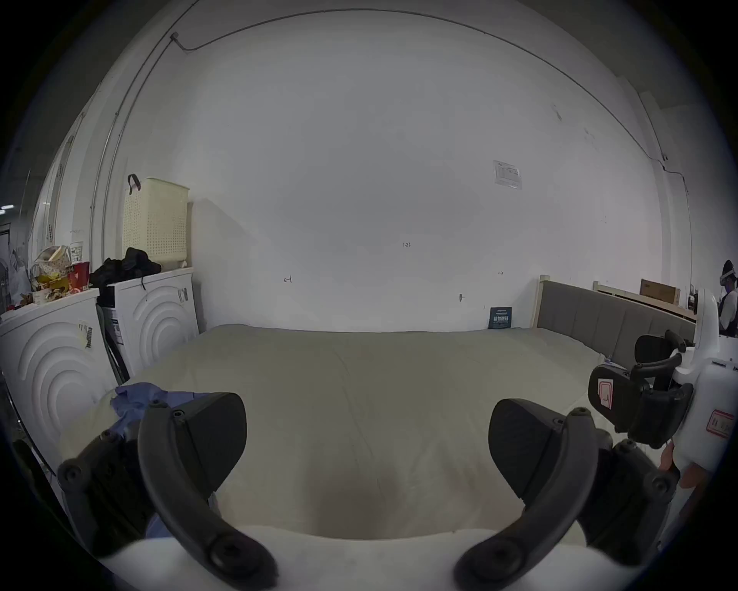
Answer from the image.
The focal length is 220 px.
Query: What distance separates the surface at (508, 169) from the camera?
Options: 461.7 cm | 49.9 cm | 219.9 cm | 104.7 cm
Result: 104.7 cm
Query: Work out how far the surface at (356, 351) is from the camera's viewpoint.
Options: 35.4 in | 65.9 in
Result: 35.4 in
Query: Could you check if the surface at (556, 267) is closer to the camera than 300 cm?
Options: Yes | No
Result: Yes
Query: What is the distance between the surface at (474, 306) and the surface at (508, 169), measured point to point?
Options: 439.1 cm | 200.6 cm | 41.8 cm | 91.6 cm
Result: 91.6 cm
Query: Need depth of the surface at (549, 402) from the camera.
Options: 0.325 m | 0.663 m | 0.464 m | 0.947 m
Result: 0.464 m
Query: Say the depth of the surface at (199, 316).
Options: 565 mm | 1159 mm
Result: 1159 mm
